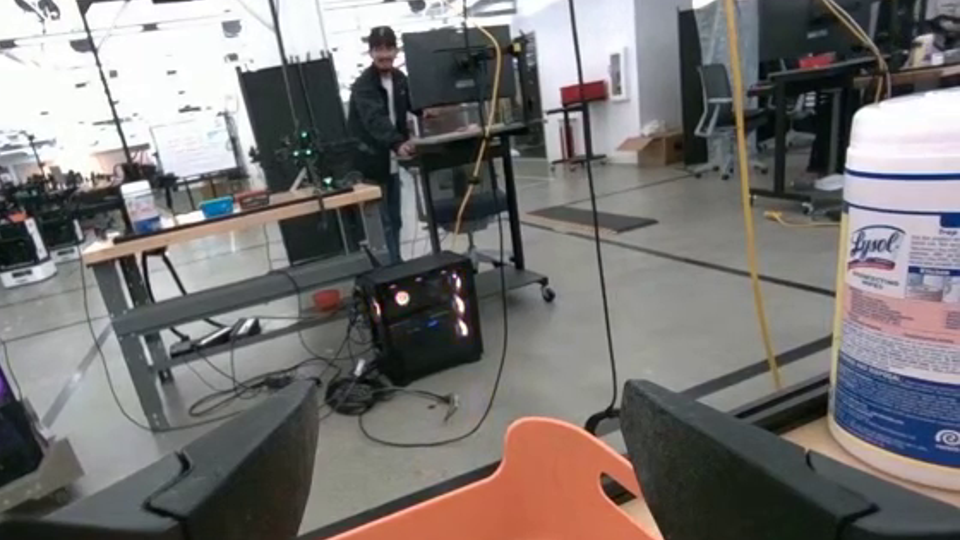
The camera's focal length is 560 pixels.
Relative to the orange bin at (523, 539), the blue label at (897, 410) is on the right in the image.
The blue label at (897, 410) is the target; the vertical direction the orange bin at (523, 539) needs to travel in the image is up.
